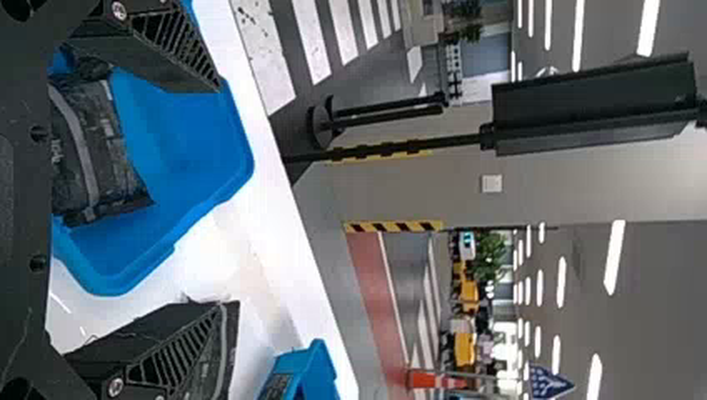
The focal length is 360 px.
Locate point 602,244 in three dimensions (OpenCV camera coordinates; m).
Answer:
(3.269, 0.599, 4.701)

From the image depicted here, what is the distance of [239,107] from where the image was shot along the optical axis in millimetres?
542

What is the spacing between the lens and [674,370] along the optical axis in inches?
124.88

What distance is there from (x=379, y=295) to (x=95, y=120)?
376.5 centimetres

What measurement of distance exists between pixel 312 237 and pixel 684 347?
128.48 inches

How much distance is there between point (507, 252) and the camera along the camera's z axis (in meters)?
9.657

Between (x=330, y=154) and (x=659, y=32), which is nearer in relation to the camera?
(x=330, y=154)

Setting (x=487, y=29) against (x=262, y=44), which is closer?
(x=262, y=44)

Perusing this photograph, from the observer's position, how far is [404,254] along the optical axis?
16.662 feet

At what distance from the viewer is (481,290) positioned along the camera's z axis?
9816 mm

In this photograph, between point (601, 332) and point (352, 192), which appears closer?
point (352, 192)

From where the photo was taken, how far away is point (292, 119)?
2.303 m

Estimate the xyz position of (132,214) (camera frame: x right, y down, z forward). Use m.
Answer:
(-0.215, 0.015, 0.348)

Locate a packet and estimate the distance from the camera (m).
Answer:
(92, 145), 0.288 m

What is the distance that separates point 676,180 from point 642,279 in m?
2.070

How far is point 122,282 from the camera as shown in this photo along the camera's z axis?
0.279 meters

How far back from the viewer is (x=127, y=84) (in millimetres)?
385

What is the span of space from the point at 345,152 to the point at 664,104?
1.312 metres
